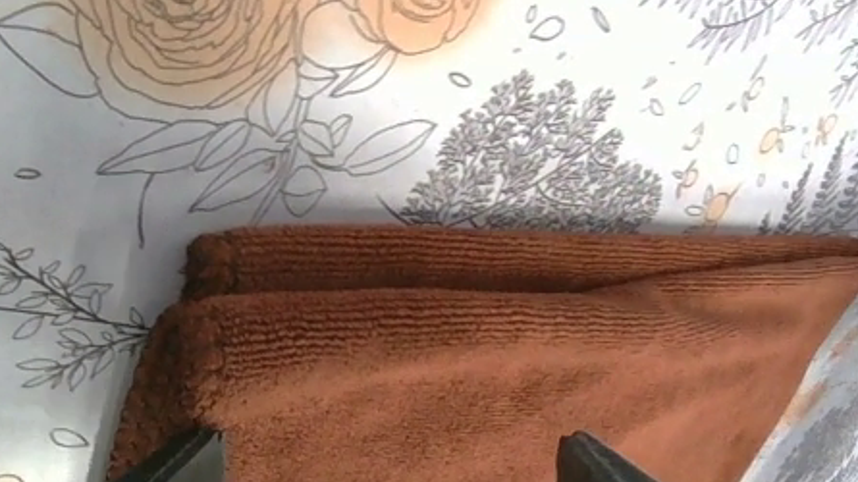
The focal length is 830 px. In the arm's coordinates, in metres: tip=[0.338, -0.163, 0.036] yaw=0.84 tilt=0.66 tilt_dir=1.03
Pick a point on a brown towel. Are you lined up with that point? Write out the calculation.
Brown towel: at (390, 355)
Spot straight below the gripper: (333, 386)
Error right in the picture: about 0.013 m
Error up in the picture: about 0.001 m
Picture right, in the arm's axes = (cos(yaw), sin(yaw)) = (cos(0.84), sin(0.84)) = (0.667, 0.745)
Picture up, in the arm's axes = (-sin(yaw), cos(yaw)) = (-0.745, 0.667)
Move = error right * picture right + error up * picture up = 0.013 * (0.667, 0.745) + 0.001 * (-0.745, 0.667) = (0.008, 0.010) m
New position = tip + move = (0.338, -0.163) + (0.008, 0.010) = (0.346, -0.153) m
Distance to move = sqrt(0.008^2 + 0.010^2) = 0.013 m
Lined up (within 0.02 m)? 0.013 < 0.02, so yes
